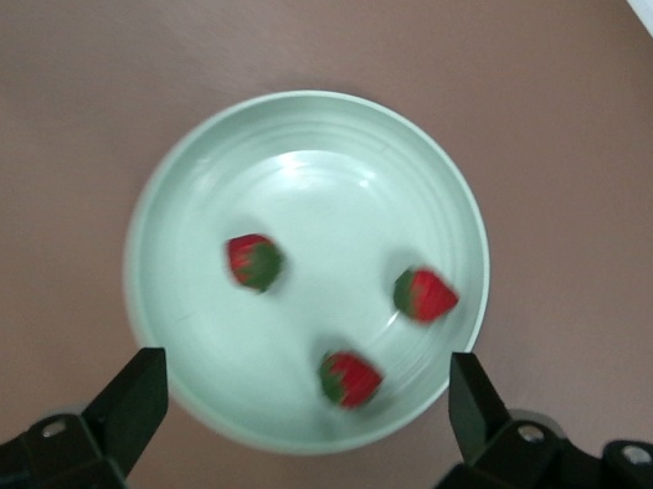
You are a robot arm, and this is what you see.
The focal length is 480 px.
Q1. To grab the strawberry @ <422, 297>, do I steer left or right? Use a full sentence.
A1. From the hand's current position, the strawberry @ <422, 297> is to the right.

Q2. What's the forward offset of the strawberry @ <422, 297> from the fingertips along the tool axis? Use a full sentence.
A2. The remaining forward travel before the fingers are even with the strawberry @ <422, 297> is 9.5 centimeters.

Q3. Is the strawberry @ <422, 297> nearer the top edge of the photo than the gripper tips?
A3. Yes.

